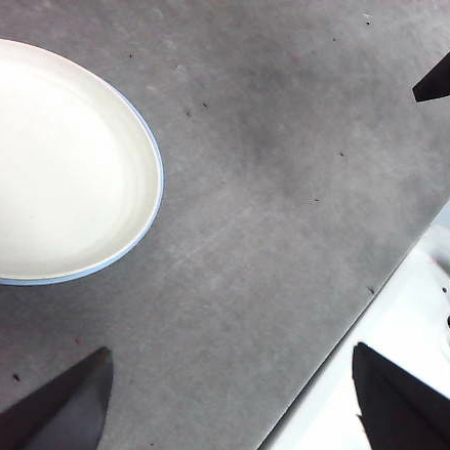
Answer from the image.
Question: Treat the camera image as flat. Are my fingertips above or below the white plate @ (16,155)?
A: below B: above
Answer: A

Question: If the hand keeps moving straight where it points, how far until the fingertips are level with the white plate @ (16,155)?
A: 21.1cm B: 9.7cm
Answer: A

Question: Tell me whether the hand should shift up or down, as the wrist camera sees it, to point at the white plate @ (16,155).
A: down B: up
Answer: B

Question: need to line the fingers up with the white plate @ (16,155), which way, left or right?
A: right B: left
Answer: B

